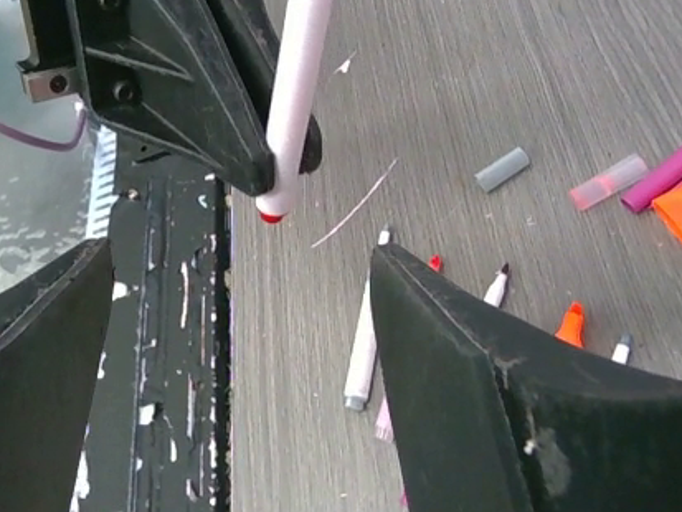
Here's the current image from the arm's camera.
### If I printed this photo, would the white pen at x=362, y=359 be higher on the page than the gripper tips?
No.

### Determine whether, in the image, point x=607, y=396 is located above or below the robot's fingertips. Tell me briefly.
In the image, point x=607, y=396 is below the robot's fingertips.

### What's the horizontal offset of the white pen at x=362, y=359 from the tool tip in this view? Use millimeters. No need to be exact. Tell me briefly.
Looks like 66 mm to the right.

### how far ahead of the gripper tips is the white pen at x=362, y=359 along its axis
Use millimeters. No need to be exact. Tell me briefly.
Roughly 73 mm ahead of the tips.

